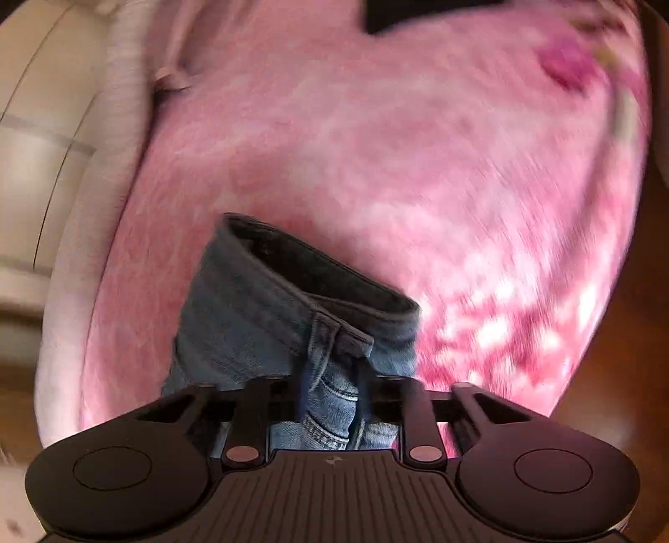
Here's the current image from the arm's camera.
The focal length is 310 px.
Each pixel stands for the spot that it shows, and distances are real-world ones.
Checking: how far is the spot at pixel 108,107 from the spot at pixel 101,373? 65 centimetres
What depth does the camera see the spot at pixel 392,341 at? 17 centimetres
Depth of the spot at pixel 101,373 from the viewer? 56 centimetres
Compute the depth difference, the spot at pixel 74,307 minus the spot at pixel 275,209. 37 centimetres
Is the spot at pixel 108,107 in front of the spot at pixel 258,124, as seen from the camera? nope
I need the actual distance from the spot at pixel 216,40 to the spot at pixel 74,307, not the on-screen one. 78 centimetres
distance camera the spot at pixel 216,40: 53 centimetres
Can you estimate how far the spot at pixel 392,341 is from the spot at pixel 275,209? 17 centimetres
